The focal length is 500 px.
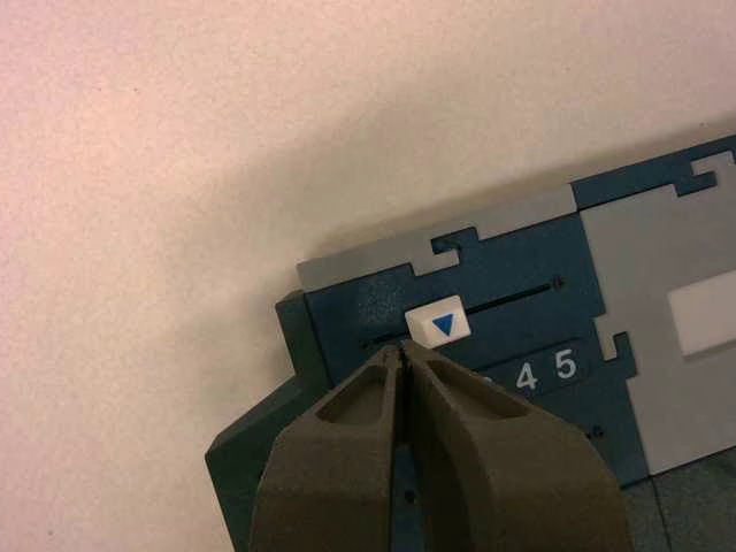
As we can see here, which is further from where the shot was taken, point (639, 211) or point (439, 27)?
point (439, 27)

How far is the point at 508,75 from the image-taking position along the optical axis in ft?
0.85

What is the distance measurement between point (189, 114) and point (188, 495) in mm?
190

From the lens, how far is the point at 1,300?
238 millimetres

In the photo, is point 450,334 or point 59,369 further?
point 59,369

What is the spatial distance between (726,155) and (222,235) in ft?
0.70

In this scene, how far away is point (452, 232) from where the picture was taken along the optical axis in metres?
0.17

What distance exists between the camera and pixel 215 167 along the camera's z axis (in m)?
0.25

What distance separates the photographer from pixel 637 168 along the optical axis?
0.577ft

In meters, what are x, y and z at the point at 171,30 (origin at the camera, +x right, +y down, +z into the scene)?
(-0.096, -0.120, 0.243)

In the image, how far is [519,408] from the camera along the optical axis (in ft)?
0.30

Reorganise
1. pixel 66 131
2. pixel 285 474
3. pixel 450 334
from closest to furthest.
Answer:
1. pixel 285 474
2. pixel 450 334
3. pixel 66 131

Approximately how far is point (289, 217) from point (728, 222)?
0.18 metres

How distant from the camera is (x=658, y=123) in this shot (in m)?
0.27

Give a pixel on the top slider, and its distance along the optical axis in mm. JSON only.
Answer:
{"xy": [438, 323], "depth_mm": 157}

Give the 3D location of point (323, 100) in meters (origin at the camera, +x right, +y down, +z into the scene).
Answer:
(-0.022, -0.088, 0.250)

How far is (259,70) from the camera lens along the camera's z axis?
0.25 meters
